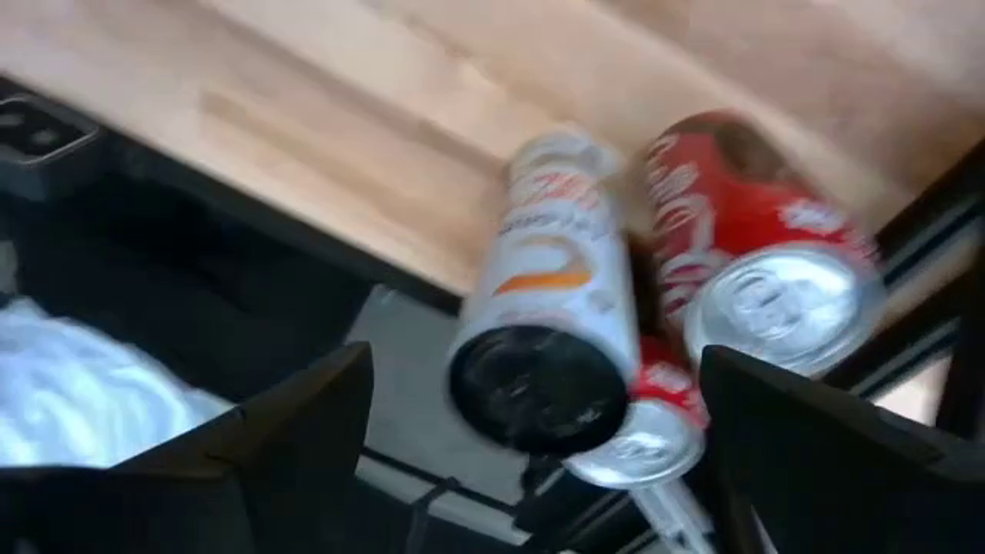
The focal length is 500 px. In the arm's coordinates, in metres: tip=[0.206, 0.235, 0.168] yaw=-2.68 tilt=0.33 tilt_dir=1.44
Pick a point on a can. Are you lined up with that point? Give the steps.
Can: at (545, 345)
Going straight down, the gripper lands at: (591, 107)
Offset right in the picture ≈ -0.003 m
Offset up in the picture ≈ -0.019 m
Picture right, in the arm's axes = (cos(yaw), sin(yaw)) = (cos(-2.68), sin(-2.68)) = (-0.895, -0.445)
Picture up, in the arm's axes = (-sin(yaw), cos(yaw)) = (0.445, -0.895)
Move = offset right × picture right + offset up × picture up = -0.003 × (-0.895, -0.445) + (-0.019) × (0.445, -0.895) = (-0.006, 0.018) m
New position = tip + move = (0.206, 0.235) + (-0.006, 0.018) = (0.200, 0.253) m
Length of the move = √((-0.006)² + 0.018²) = 0.019 m
Lined up (within 0.02 m)? 0.019 < 0.02, so yes
